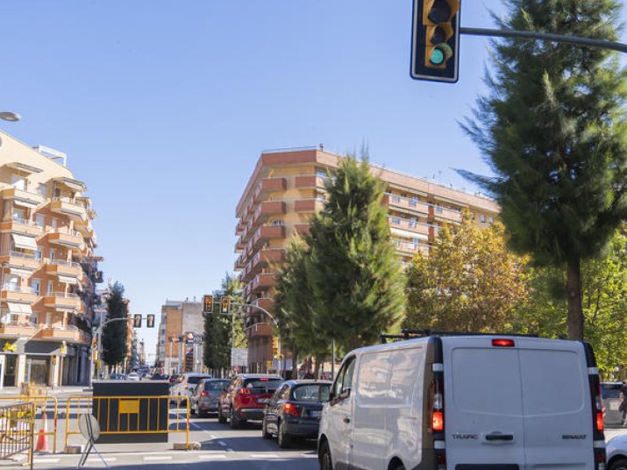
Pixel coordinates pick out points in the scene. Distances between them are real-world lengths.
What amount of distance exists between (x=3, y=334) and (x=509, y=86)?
59.6 m

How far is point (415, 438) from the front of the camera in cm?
783

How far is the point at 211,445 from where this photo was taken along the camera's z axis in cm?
1845

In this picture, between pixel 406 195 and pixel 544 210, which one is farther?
pixel 406 195

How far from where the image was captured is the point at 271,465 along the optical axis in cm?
1435

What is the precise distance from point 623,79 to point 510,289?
29.1 metres

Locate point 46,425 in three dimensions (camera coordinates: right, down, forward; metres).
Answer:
(-8.24, 5.90, 24.87)

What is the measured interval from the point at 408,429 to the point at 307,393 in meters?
10.4

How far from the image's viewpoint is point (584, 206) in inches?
640

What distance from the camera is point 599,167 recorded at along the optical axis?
16350 millimetres

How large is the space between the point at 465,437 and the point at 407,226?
69372mm

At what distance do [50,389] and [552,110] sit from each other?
59.8 metres

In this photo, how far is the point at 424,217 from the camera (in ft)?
261

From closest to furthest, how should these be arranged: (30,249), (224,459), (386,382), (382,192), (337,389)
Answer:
1. (386,382)
2. (337,389)
3. (224,459)
4. (382,192)
5. (30,249)

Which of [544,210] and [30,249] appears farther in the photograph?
[30,249]

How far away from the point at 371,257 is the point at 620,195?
57.9 ft

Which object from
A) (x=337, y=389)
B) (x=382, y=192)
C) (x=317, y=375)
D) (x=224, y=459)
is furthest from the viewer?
(x=317, y=375)

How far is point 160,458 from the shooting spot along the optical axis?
15888mm

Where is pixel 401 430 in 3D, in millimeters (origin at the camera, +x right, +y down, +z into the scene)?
(912, 2021, 8237)

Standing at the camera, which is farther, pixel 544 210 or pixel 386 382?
pixel 544 210

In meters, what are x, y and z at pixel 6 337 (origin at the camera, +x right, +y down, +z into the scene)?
(-25.81, 8.58, 67.53)

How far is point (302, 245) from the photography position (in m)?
48.5

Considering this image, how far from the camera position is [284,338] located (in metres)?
52.9
